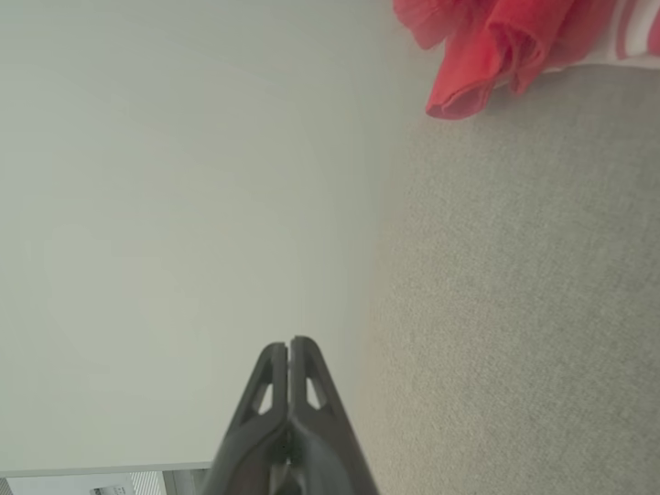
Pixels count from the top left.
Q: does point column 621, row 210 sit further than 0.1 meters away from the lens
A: Yes
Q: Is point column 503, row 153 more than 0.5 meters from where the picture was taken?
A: No
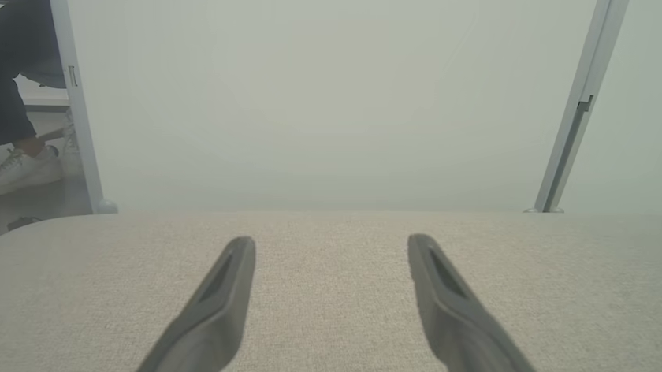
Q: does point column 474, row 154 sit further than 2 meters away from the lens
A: No
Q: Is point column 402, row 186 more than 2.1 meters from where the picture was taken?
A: No
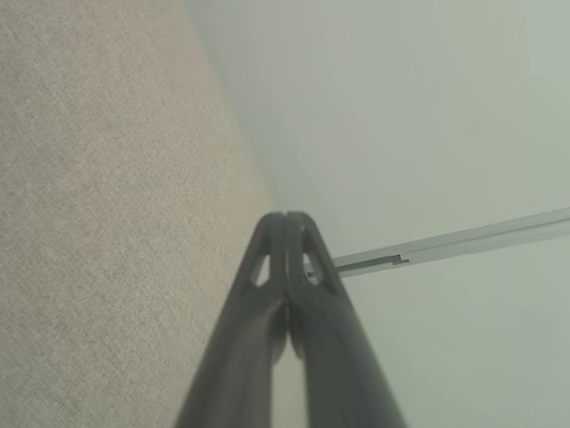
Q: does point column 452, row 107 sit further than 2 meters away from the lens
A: No
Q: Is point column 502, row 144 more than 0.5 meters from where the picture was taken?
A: Yes
